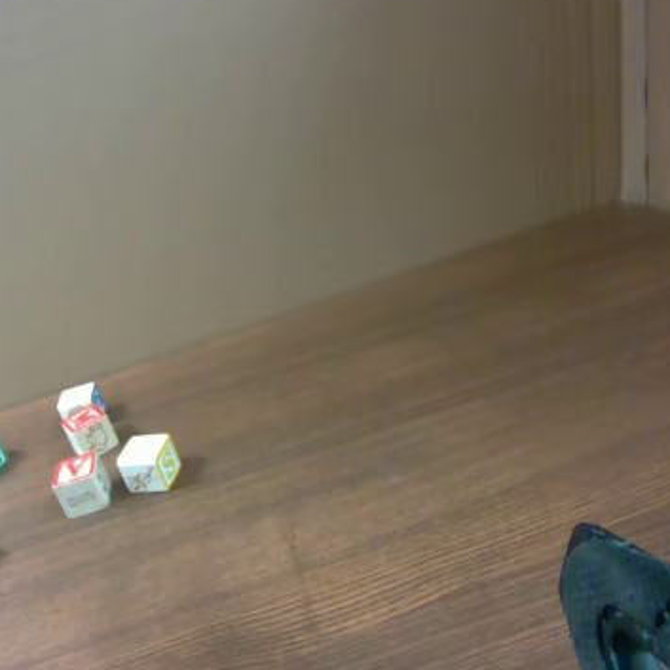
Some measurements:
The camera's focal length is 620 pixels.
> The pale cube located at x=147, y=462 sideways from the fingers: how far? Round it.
3 inches left
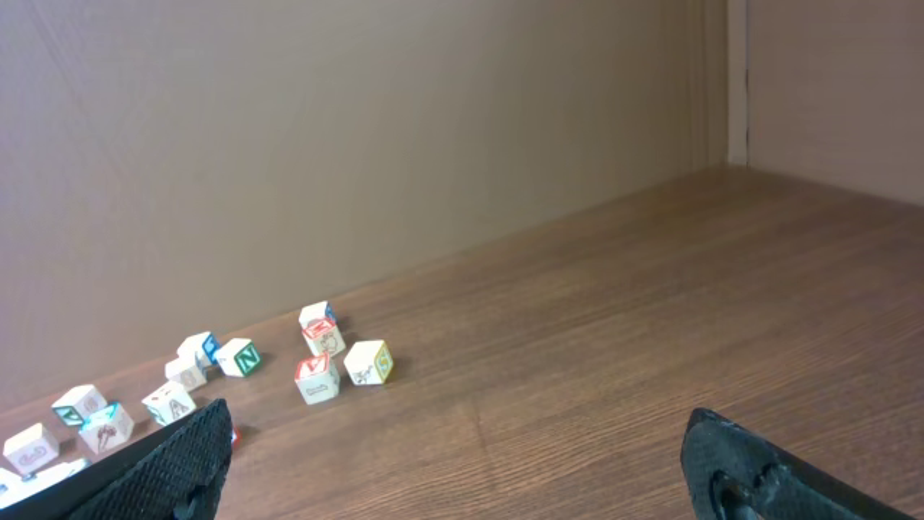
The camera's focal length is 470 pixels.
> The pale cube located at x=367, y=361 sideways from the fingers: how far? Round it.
3 inches left
